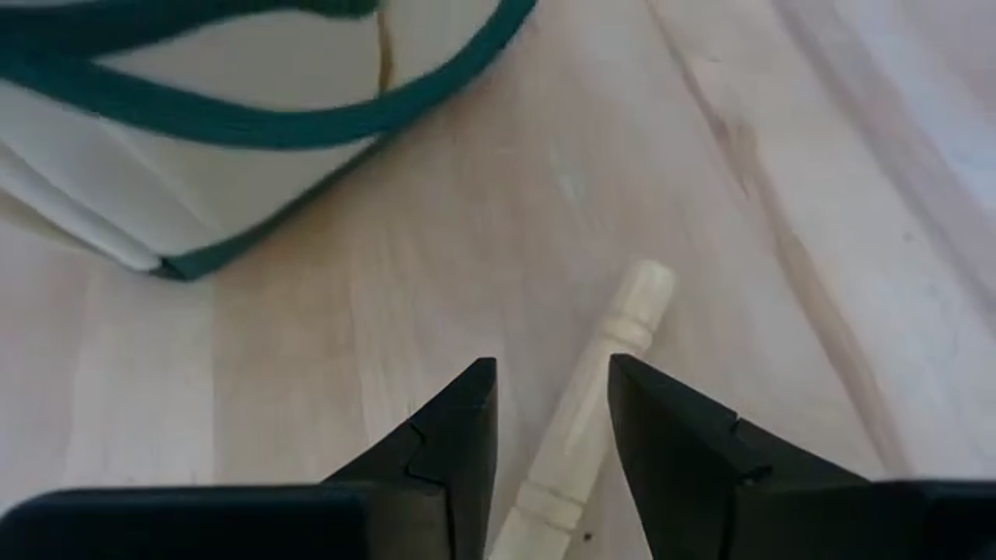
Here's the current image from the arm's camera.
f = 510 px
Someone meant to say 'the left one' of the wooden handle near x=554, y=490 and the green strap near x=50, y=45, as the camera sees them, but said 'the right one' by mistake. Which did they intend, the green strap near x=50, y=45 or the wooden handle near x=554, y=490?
The green strap.

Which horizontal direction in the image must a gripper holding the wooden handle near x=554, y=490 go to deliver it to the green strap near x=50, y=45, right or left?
Left.

